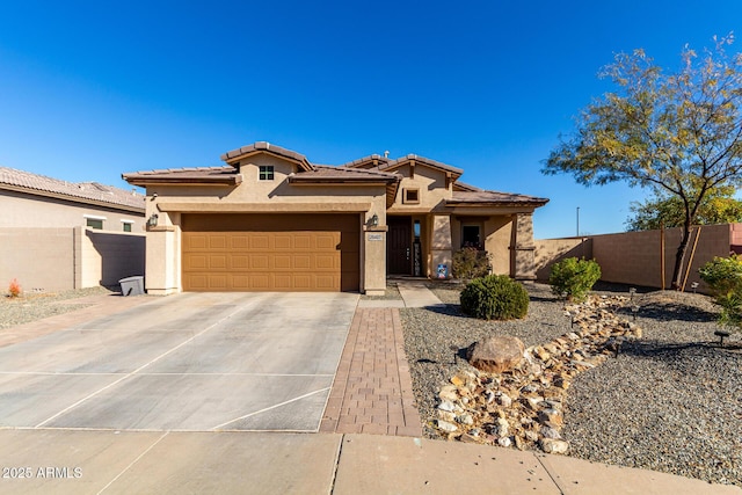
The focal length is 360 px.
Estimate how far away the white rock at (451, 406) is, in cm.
406.1
